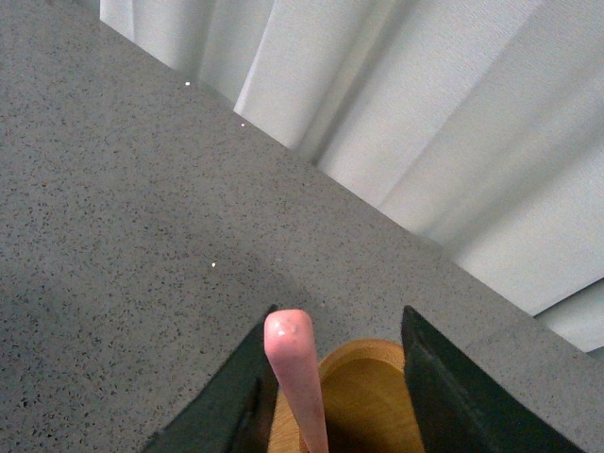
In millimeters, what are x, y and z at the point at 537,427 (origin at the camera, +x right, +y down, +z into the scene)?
(38, 32, 60)

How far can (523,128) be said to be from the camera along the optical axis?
1.097 ft

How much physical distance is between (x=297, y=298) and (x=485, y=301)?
8.94 inches

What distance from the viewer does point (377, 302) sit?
346mm

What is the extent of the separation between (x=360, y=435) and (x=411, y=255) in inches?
9.44

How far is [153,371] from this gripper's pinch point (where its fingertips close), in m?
0.184

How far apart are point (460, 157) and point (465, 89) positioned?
72 mm

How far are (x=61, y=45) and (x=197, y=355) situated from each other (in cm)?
34.9

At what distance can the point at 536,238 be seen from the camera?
37.5 centimetres

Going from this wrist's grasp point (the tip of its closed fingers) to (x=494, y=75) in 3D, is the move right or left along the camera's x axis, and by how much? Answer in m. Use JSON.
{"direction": "right", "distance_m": 0.143}

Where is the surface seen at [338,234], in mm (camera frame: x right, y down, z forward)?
(35, 3, 378)

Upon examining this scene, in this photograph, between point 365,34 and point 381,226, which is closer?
point 365,34

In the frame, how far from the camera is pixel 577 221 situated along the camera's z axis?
34.7 centimetres

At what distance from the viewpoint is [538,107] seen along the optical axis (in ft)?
1.036

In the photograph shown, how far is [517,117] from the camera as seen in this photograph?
32.3 cm

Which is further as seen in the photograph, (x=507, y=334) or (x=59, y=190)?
(x=507, y=334)

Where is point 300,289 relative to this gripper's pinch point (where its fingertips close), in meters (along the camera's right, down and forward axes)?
(-0.010, 0.026, 0.220)

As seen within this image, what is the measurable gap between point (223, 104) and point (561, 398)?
47.1 cm

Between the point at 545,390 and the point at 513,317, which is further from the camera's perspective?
the point at 513,317

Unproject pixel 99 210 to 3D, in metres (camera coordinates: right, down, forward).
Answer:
(-0.157, -0.016, 0.288)

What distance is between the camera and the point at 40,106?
0.325 meters

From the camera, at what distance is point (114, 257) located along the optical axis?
0.272 m

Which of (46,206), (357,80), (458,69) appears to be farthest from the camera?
(357,80)

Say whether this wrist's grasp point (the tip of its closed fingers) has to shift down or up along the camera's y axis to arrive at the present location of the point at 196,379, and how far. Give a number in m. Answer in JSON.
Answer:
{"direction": "down", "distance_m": 0.074}

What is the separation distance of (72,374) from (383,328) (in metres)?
0.235

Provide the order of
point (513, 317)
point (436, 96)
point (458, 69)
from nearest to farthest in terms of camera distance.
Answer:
1. point (458, 69)
2. point (436, 96)
3. point (513, 317)

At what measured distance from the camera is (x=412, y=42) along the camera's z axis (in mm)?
320
